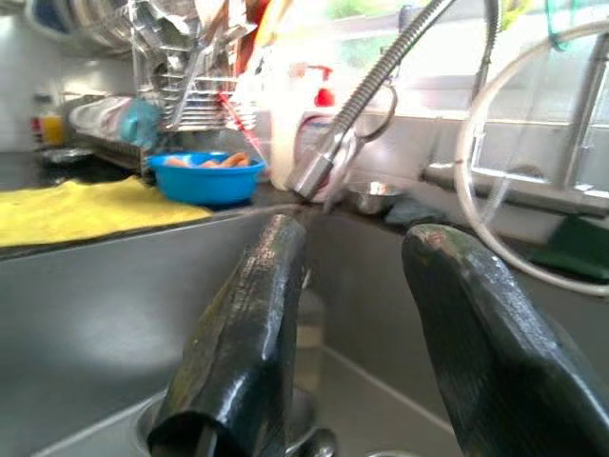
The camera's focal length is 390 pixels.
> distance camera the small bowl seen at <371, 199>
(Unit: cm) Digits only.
53.9
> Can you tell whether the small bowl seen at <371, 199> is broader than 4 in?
Nope
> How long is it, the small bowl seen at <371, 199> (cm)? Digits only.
7.1
